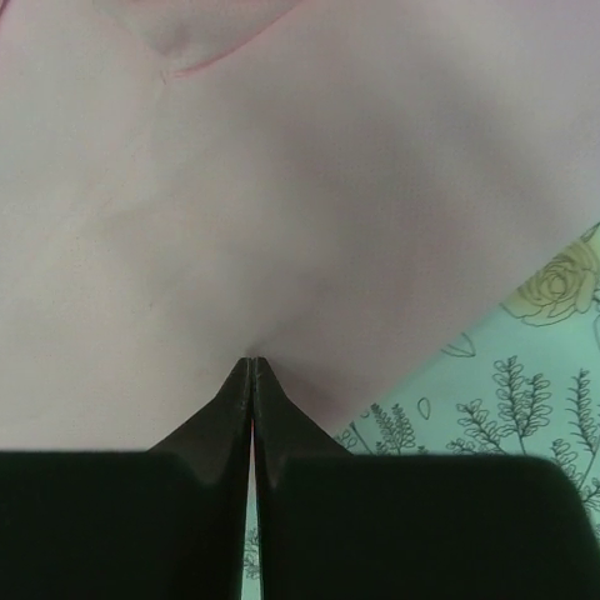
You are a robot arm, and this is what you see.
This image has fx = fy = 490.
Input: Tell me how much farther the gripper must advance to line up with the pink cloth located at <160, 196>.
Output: approx. 3.6cm
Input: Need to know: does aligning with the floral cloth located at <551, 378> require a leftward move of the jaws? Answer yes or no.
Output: no
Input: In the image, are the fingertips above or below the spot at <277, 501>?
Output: above
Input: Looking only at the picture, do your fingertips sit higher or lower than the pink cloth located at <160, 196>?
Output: lower
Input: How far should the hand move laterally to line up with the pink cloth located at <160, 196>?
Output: left: 2.7cm
